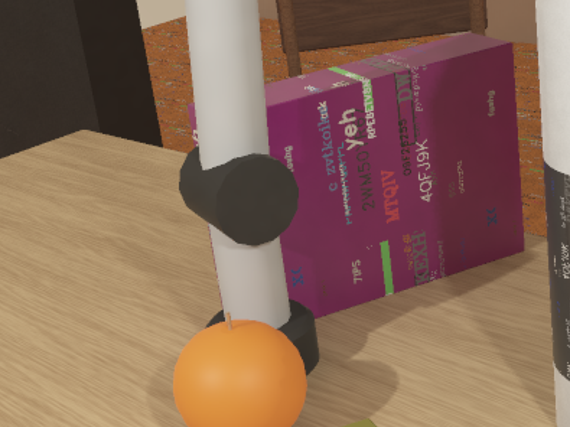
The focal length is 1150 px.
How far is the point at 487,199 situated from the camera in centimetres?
82.6

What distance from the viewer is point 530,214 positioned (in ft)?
9.271

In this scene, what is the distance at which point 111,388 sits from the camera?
2.421ft

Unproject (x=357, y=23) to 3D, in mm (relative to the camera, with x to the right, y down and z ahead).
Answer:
(147, -389, 2379)

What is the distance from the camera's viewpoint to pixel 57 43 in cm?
217.3

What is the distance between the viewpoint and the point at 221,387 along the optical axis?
24.16 inches

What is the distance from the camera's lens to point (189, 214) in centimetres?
102.4

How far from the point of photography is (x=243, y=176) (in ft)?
2.169

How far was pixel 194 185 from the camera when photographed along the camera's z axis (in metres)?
0.687

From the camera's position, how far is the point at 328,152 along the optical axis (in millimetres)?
761
